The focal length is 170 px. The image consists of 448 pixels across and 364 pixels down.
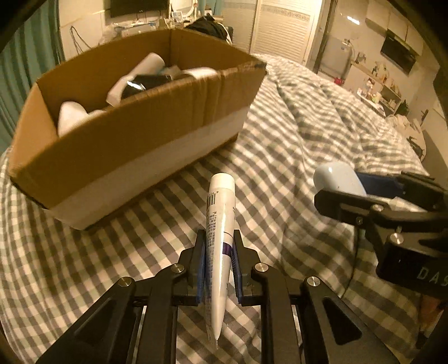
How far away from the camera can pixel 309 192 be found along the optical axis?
0.165 meters

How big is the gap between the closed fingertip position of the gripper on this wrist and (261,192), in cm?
7.4

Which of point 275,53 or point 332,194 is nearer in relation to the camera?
point 332,194

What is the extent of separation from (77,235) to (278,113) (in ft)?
0.995

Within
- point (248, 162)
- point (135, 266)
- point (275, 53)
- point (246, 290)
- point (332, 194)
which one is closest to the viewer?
point (246, 290)

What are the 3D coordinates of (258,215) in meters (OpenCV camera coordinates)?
(0.040, 0.024, 0.166)

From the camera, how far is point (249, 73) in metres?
0.112

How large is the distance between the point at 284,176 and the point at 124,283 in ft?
0.594

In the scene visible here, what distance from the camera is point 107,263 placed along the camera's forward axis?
11.7cm

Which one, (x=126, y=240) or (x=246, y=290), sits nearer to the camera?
(x=246, y=290)

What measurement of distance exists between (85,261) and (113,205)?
0.201 ft

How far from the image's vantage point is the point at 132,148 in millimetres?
93

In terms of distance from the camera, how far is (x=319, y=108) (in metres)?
0.252

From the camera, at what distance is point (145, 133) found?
0.092 m

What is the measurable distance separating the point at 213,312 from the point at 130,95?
20.7cm

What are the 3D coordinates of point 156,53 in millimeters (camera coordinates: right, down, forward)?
(-92, -209, 184)

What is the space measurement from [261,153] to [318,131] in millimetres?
109

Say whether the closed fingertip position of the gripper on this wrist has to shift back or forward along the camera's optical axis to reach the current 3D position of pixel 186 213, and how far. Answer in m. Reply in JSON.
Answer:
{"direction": "forward", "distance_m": 0.026}

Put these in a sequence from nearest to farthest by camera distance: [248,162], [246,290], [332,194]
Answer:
[246,290] < [332,194] < [248,162]

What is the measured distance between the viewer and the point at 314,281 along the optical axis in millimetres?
61

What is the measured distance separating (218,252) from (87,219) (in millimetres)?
107

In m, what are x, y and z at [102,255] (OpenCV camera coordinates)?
(-0.103, 0.057, 0.120)

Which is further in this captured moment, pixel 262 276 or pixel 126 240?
pixel 126 240

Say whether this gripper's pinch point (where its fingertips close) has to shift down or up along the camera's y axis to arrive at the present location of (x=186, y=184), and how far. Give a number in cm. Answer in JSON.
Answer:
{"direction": "up", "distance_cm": 4.2}

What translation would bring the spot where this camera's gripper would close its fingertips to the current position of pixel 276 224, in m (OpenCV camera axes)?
(0.059, -0.002, 0.035)

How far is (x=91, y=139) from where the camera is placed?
6.6 cm

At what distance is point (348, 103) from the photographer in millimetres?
248
